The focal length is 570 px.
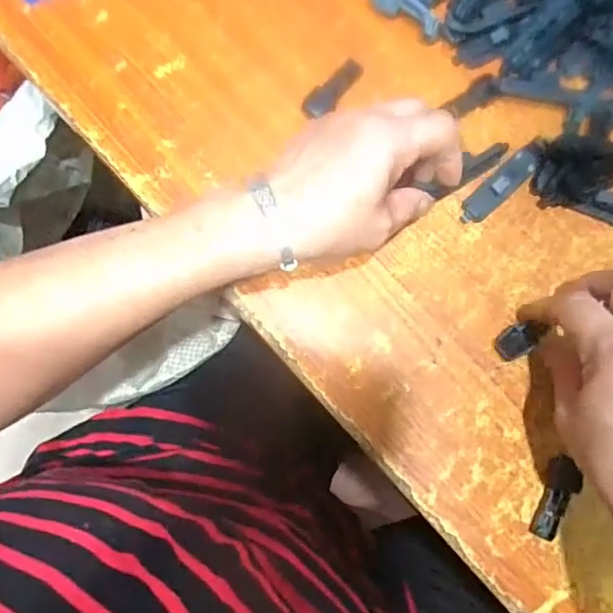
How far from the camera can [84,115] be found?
377 millimetres

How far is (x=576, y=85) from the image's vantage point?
39.8cm

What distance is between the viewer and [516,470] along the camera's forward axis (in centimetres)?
35.6

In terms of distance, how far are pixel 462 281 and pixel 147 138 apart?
0.228 m

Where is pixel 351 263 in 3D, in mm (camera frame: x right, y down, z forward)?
(29, -28, 372)

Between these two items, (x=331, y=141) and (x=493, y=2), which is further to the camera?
(x=493, y=2)

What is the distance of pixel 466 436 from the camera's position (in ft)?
1.173

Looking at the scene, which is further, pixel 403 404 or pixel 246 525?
pixel 403 404

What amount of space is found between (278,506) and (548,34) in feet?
1.199

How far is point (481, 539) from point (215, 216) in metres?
0.247

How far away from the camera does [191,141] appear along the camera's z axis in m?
0.380

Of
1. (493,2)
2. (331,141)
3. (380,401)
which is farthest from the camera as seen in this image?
(493,2)

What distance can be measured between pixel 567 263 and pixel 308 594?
0.262 meters

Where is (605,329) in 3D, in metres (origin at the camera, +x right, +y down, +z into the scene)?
(0.152, 0.012, 0.292)

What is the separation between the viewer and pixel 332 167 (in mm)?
301

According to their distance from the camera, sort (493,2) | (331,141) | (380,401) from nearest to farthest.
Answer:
(331,141)
(380,401)
(493,2)

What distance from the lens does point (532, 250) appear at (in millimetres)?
382

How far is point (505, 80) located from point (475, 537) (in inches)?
11.87

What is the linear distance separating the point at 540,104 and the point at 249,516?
33.4 cm

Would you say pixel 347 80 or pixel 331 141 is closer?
pixel 331 141

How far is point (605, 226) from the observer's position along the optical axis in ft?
1.269

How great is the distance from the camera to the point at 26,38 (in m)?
0.382

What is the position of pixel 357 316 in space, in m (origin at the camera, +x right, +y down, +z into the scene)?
(0.033, 0.006, 0.367)
